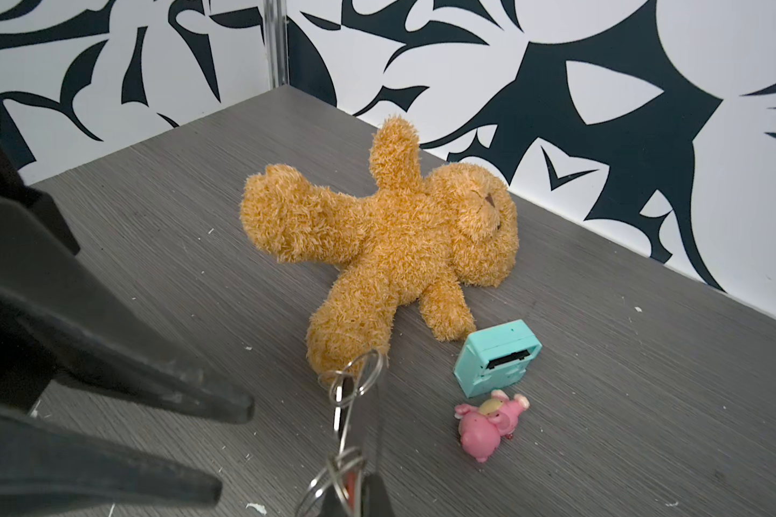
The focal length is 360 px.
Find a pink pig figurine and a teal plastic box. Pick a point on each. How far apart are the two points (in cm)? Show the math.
Pink pig figurine: pixel (488, 421), depth: about 29.7 cm
Teal plastic box: pixel (499, 349), depth: about 31.1 cm
Difference in the image plane: about 5.5 cm
Depth difference = 31.1 - 29.7 = 1.4 cm
Straight-line distance = sqrt(difference in the image plane^2 + depth difference^2) = sqrt(5.5^2 + 1.4^2) = 5.7 cm
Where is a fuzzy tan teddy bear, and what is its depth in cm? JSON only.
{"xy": [417, 239], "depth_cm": 36.6}
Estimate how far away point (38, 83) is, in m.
0.508
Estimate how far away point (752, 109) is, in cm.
40.2
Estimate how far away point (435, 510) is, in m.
0.283
